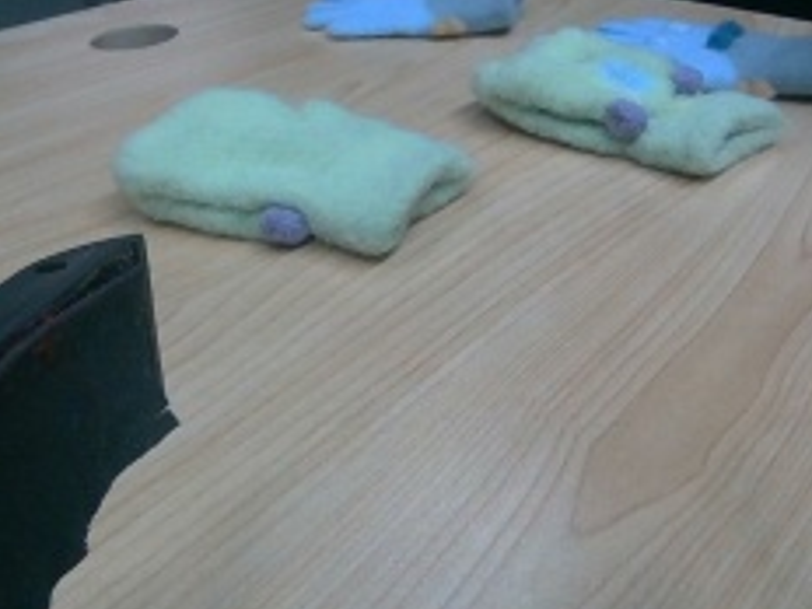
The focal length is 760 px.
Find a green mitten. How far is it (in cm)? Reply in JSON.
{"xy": [250, 166], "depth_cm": 25.8}
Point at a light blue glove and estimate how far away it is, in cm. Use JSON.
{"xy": [400, 8], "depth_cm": 44.4}
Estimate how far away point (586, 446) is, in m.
0.173
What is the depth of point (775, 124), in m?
0.298
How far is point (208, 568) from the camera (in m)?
0.148
